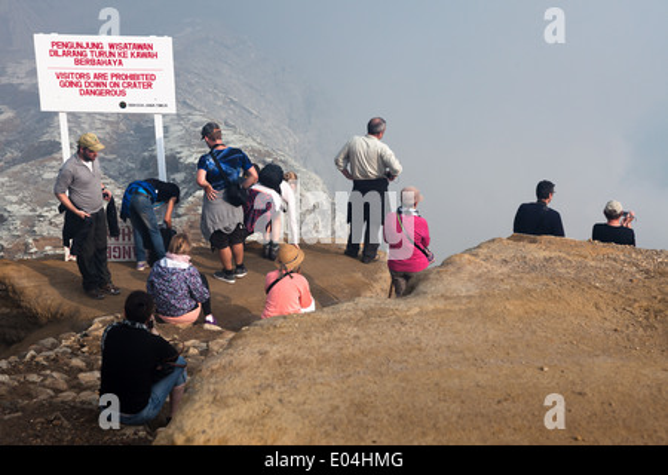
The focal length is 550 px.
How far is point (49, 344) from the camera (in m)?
5.543
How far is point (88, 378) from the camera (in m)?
4.754
